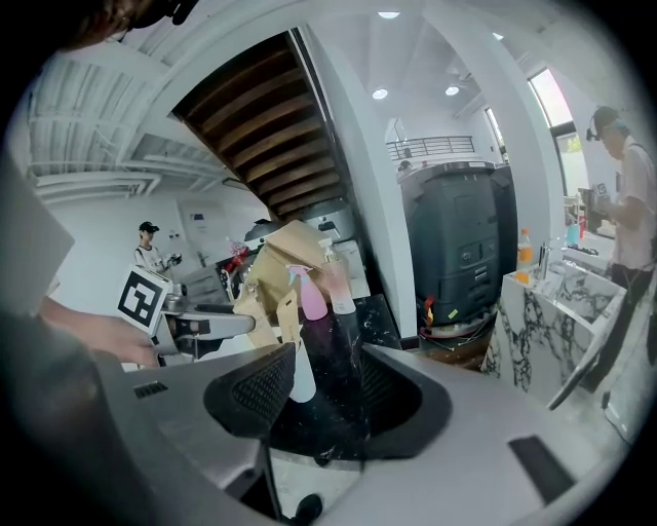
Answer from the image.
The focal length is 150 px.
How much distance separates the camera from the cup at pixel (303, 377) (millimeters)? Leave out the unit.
233
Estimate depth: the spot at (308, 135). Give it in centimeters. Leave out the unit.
145.0
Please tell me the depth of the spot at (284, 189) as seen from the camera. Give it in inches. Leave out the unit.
87.9
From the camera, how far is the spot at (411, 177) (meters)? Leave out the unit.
0.756
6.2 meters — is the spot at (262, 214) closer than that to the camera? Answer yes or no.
Yes
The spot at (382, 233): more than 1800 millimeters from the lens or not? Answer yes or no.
No
